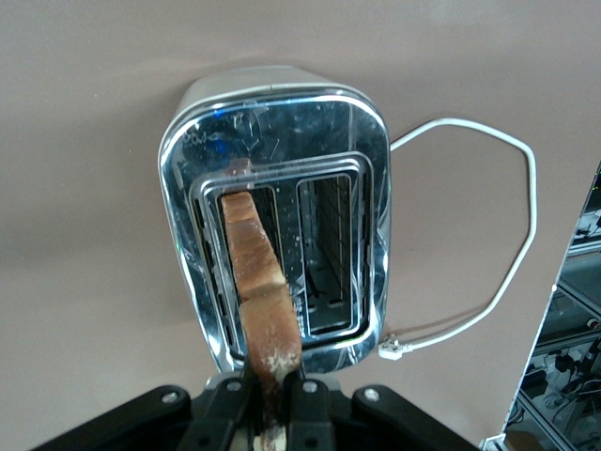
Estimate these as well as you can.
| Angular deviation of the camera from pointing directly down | 29 degrees |
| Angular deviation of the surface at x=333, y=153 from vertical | 88 degrees |
